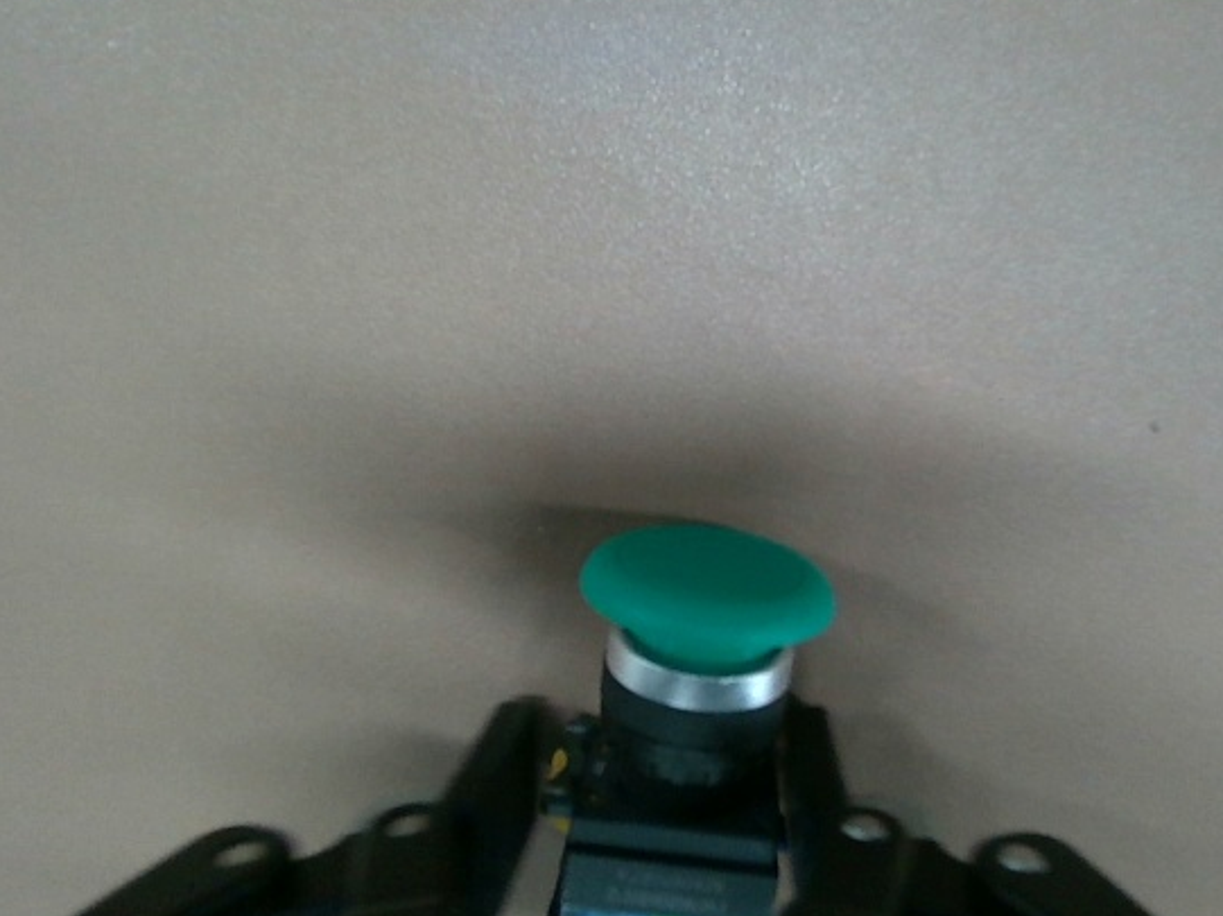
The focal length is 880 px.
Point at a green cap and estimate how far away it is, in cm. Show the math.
Location: (710, 600)
Endpoints: (588, 599), (835, 599)
Size in pixels = 835 - 588 = 247 px
Physical size ~ 3.7 cm
Depth = focal length * physical size / size in pixels = 880 * 3.7 / 247 = 13.2 cm
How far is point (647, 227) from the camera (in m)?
0.145
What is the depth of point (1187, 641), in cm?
15.1
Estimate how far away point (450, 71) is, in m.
0.143
